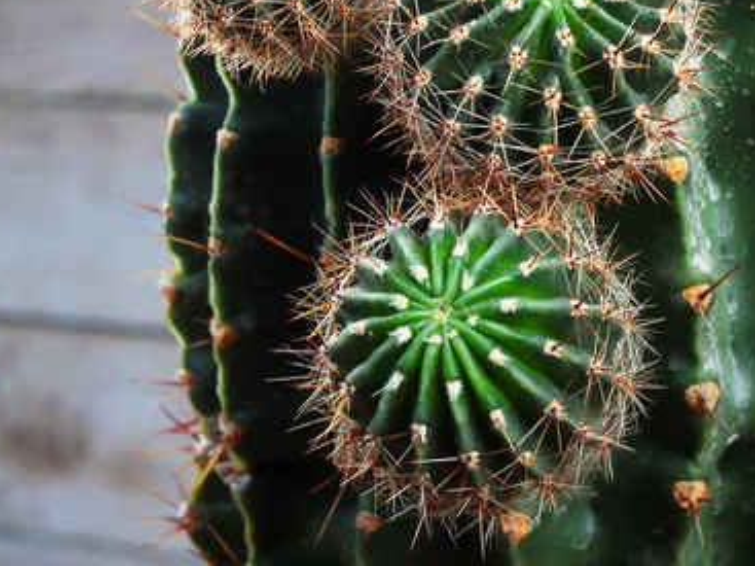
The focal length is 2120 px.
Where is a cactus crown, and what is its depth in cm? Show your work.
Position in the image: (474, 365)
Opposite edges: (313, 344), (646, 381)
Size in the image = sqrt((646 - 313)^2 + (381 - 344)^2) = 335 px
Real size ≈ 4.3 cm
Distance from the camera = focal length * real size / size in the image = 2120 * 4.3 / 335 = 27.2 cm
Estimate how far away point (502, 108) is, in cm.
27.8
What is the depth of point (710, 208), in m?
0.302
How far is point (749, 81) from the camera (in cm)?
30.2
